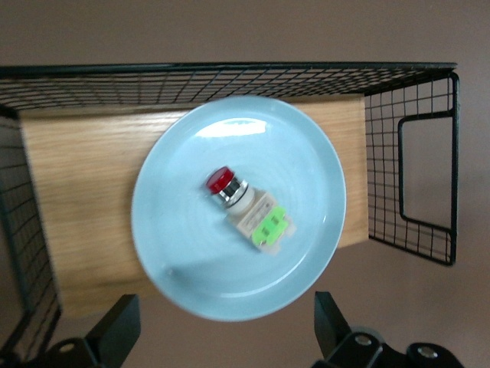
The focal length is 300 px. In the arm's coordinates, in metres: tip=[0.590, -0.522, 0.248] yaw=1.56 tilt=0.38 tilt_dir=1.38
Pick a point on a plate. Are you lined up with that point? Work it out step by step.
Plate: pixel (177, 252)
Going straight down, the gripper lands at: (196, 248)
Gap right in the image ≈ -0.016 m
Gap up in the image ≈ -0.001 m
Image right, in the arm's axes = (cos(yaw), sin(yaw)) = (cos(1.56), sin(1.56)) = (0.011, 1.000)
Image up, in the arm's axes = (-sin(yaw), cos(yaw)) = (-1.000, 0.011)
Move = gap right × image right + gap up × image up = -0.016 × (0.011, 1.000) + (-0.001) × (-1.000, 0.011) = (0.001, -0.016) m
Goal = tip + move = (0.590, -0.522) + (0.001, -0.016) = (0.591, -0.538) m
Distance to move = √(0.001² + (-0.016)²) = 0.016 m
Lined up (within 0.02 m)? 0.016 < 0.02, so yes
